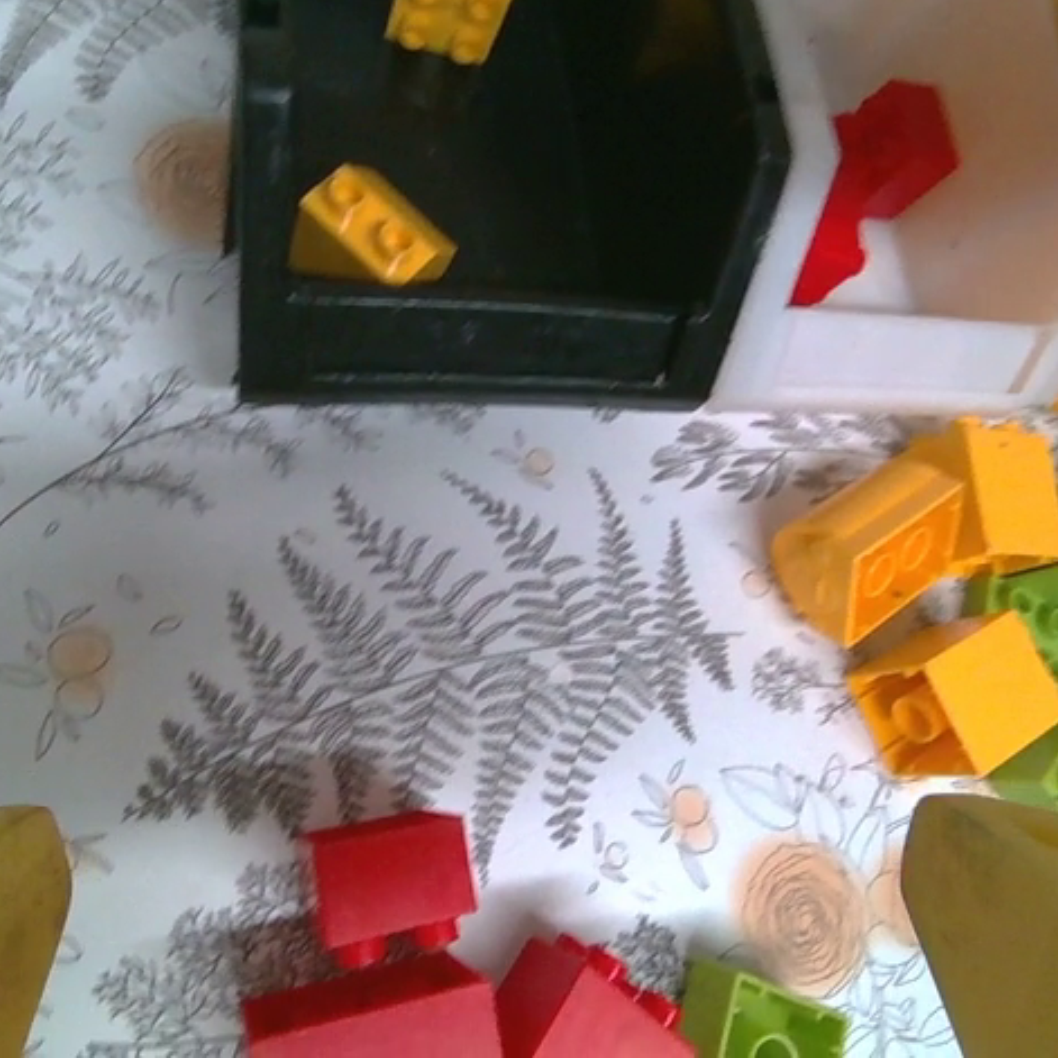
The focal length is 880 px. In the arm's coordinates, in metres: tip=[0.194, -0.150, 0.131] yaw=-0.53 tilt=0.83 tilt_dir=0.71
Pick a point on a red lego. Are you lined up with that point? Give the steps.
Red lego: at (394, 877)
Going straight down, the gripper lands at: (331, 826)
Error right in the picture ≈ 0.011 m
Error up in the picture ≈ -0.010 m
Picture right, in the arm's axes = (cos(yaw), sin(yaw)) = (cos(-0.53), sin(-0.53)) = (0.863, -0.506)
Picture up, in the arm's axes = (-sin(yaw), cos(yaw)) = (0.506, 0.863)
Move = error right × picture right + error up × picture up = 0.011 × (0.863, -0.506) + (-0.010) × (0.506, 0.863) = (0.004, -0.014) m
Target = tip + move = (0.194, -0.150) + (0.004, -0.014) = (0.198, -0.164) m
Length of the move = √(0.004² + (-0.014)²) = 0.015 m
Lined up (within 0.02 m)? 0.015 < 0.02, so yes
